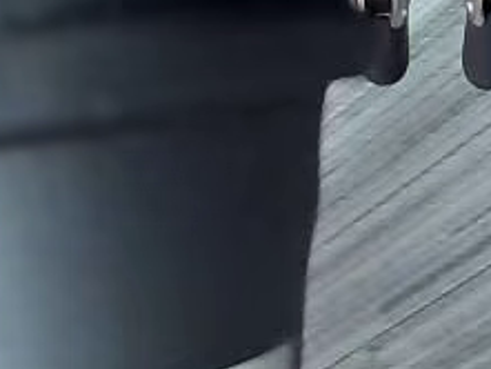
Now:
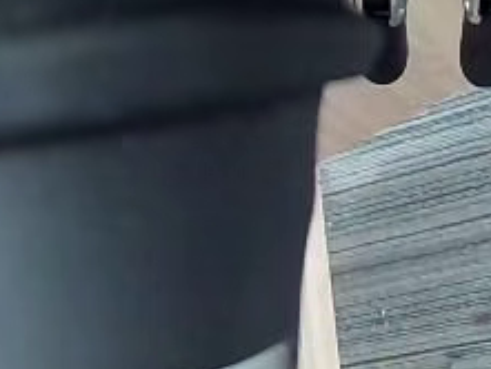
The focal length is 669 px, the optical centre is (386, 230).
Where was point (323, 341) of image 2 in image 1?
out of view
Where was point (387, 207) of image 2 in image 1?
hidden
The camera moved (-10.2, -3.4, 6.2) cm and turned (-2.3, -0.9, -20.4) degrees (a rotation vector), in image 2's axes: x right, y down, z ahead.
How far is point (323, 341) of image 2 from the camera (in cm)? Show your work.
In image 1: out of view, so can't triangulate
Estimated depth ≈ 66.6 cm
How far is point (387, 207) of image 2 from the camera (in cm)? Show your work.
In image 1: hidden, so can't triangulate
Estimated depth ≈ 68.2 cm
